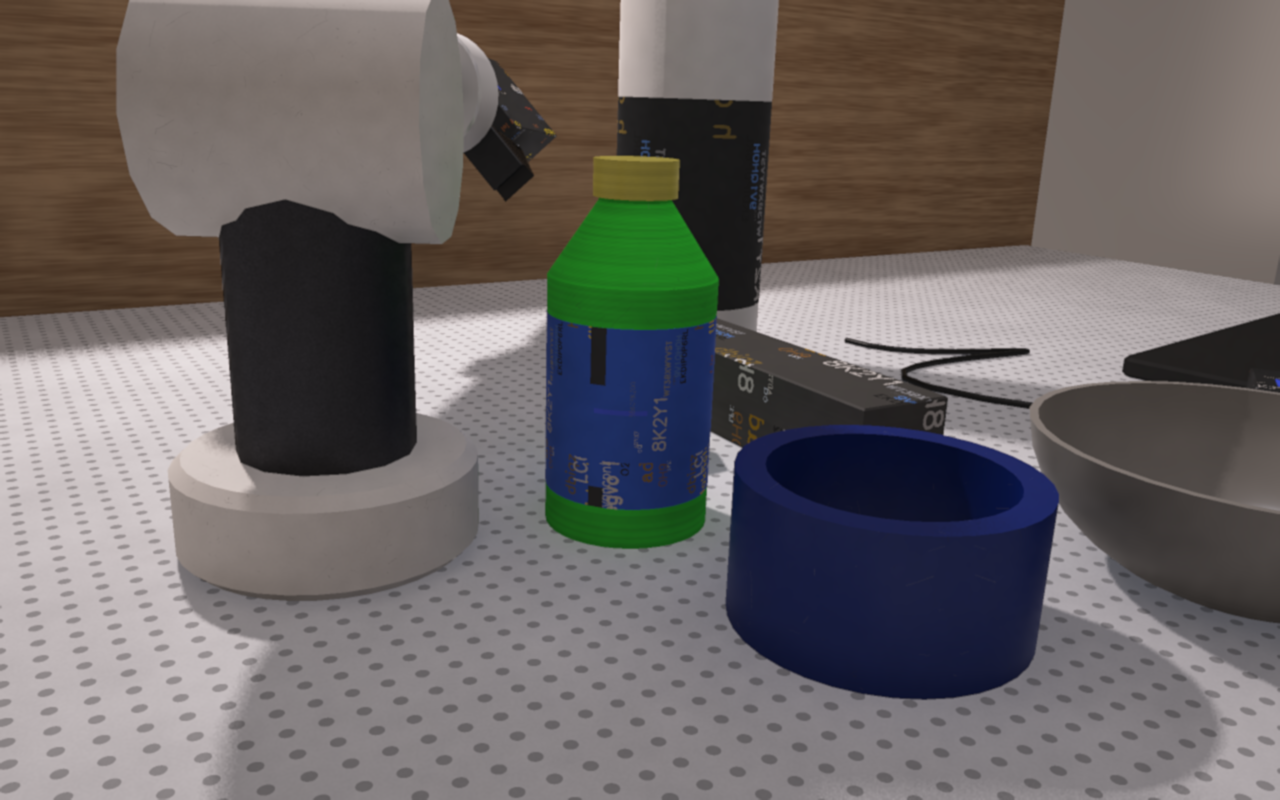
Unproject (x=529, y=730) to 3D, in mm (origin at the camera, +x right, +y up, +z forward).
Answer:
(-28, -84, 261)

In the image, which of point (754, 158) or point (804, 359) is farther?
point (754, 158)

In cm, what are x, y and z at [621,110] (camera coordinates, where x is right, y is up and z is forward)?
(-1.0, 16.3, 58.1)

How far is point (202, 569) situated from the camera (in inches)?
12.81

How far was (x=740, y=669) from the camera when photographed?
0.961 ft

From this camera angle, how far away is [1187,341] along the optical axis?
0.684m

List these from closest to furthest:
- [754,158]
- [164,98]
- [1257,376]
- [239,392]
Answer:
[164,98] < [239,392] < [1257,376] < [754,158]

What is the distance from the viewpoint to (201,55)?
0.289m

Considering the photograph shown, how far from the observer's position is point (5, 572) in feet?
1.099

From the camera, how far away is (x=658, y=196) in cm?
35.2

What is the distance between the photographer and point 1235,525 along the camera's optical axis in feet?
0.954

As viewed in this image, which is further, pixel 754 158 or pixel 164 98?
pixel 754 158

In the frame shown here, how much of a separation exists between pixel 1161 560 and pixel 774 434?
0.407 ft

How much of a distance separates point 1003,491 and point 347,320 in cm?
21.1

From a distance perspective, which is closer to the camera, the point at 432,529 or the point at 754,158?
the point at 432,529

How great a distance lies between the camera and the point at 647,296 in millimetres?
343

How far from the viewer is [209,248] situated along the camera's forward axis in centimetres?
75.0

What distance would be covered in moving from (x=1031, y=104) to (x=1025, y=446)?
0.826 metres

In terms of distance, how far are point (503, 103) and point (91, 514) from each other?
0.385 m

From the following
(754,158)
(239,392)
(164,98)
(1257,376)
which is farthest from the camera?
(754,158)

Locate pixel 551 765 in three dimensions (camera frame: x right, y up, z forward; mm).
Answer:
(-21, -88, 248)

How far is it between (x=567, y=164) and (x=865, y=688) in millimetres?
681

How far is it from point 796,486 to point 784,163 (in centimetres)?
72.6
